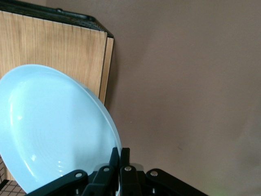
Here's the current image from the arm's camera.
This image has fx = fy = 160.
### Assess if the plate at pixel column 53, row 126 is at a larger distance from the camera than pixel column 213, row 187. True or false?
false

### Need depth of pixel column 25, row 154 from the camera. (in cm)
approx. 21.9 cm

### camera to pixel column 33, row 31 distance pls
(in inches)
approx. 8.3 in

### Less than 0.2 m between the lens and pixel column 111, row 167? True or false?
true

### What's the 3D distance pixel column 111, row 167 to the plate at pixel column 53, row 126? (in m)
approx. 0.121 m

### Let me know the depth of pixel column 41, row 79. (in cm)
approx. 18.1 cm

